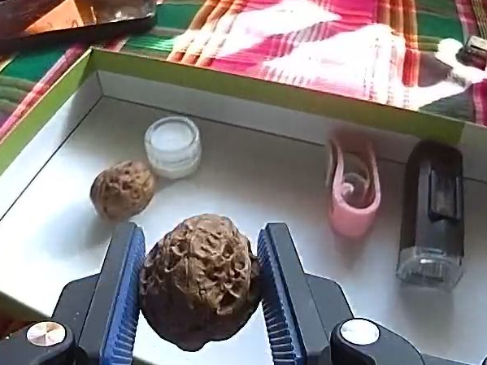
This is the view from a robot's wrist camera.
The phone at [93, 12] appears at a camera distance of 14 in.
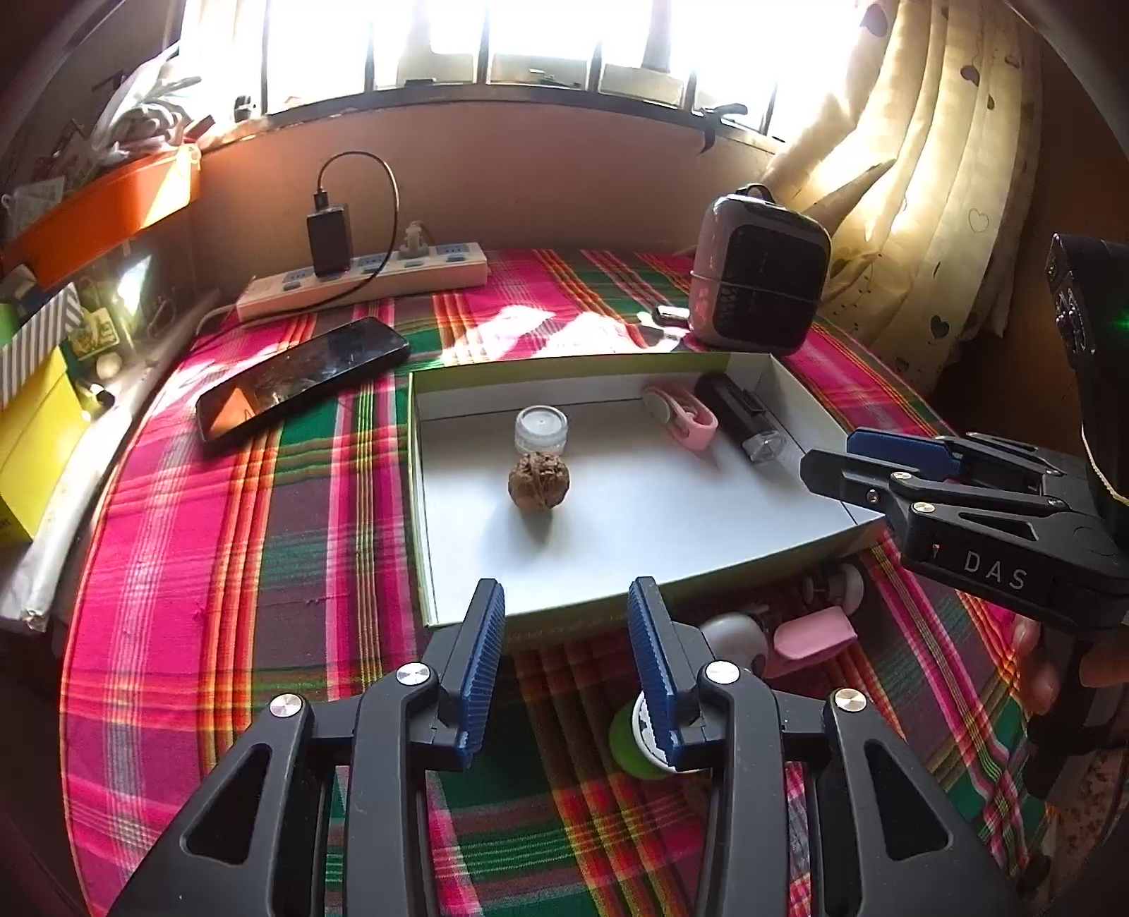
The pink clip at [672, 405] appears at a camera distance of 10 in.
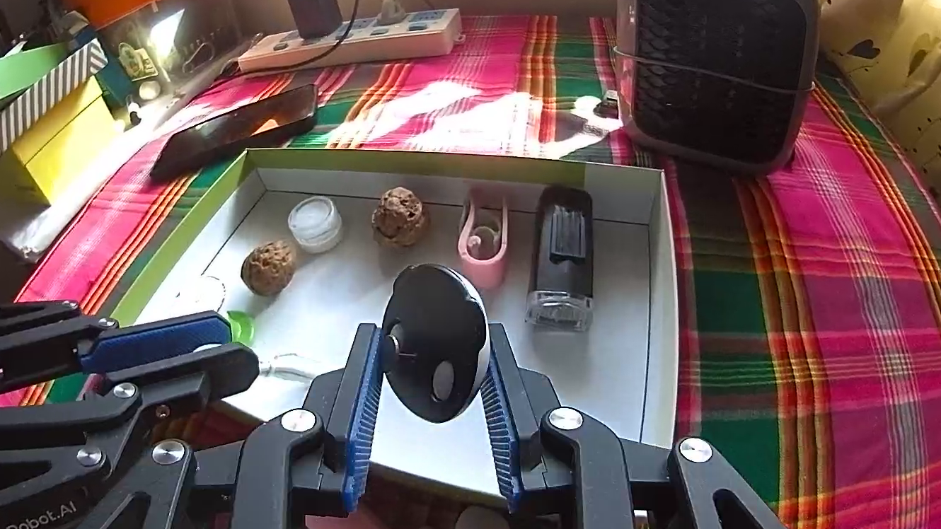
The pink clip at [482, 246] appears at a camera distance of 8 in.
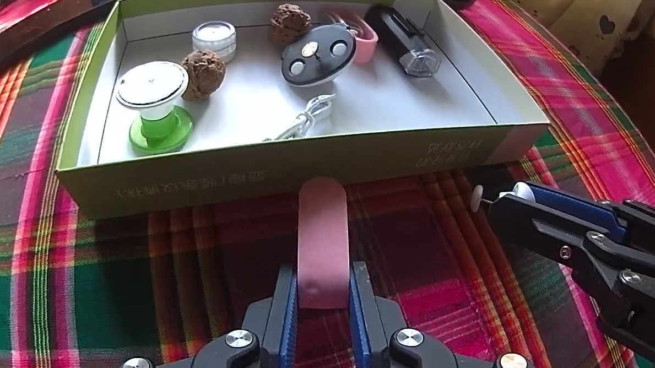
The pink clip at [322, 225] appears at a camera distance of 5 in.
